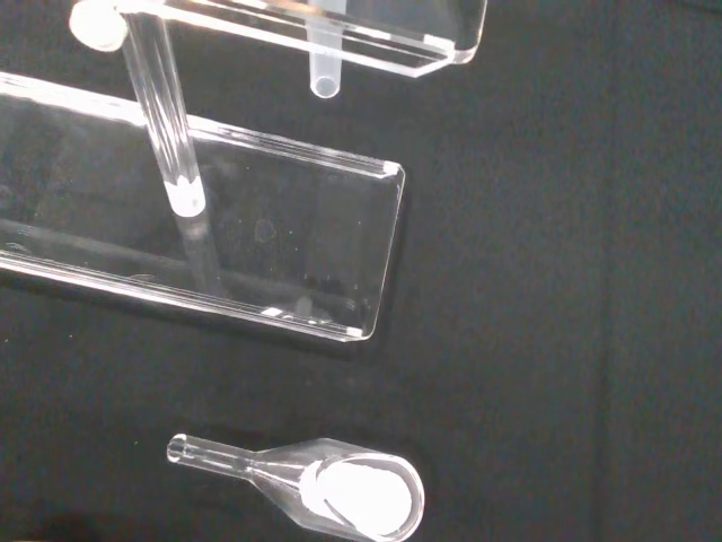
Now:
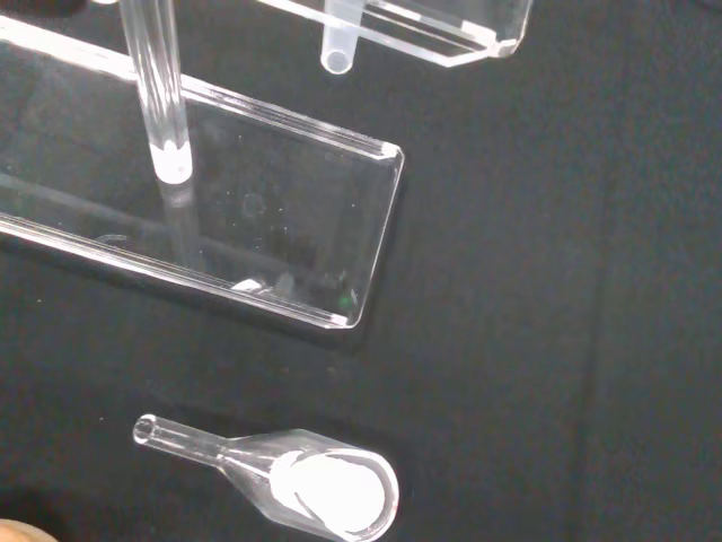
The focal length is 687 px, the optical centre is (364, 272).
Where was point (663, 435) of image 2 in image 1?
[683, 421]
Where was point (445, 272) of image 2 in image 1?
[453, 280]
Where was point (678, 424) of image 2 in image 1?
[696, 409]
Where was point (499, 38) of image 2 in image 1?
[457, 47]
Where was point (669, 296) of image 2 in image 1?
[677, 286]
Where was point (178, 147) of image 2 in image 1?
[190, 181]
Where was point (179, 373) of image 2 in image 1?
[206, 394]
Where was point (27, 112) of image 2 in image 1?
[50, 162]
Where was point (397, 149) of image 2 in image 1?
[398, 167]
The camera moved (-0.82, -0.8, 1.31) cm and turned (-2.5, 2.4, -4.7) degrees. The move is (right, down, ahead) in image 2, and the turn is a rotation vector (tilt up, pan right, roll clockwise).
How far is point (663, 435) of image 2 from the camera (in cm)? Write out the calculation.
In image 1: (683, 421)
Lens distortion: small
With the camera's turn undone = (683, 421) rotated by (2.5, -2.4, 4.7) degrees = (634, 411)
Shift in x = 634 - 663 = -29 px
Pixels from centre = 634 - 364 = 270 px
Depth = (focal length × move right - pixels from centre × move ahead) / shift = (687 × (-0.82) - 270 × 1.31) / (-29) = (-563.34 - 353.7) / (-29) = -917.04 / (-29) = 31.6 cm
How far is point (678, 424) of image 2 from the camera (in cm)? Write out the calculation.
In image 1: (696, 409)
Lens distortion: small
With the camera's turn undone = (696, 409) rotated by (2.5, -2.4, 4.7) degrees = (648, 401)
Shift in x = 648 - 678 = -30 px
Pixels from centre = 648 - 364 = 284 px
Depth = (focal length × move right - pixels from centre × move ahead) / shift = (687 × (-0.82) - 284 × 1.31) / (-30) = (-563.34 - 372.04) / (-30) = -935.38 / (-30) = 31.2 cm
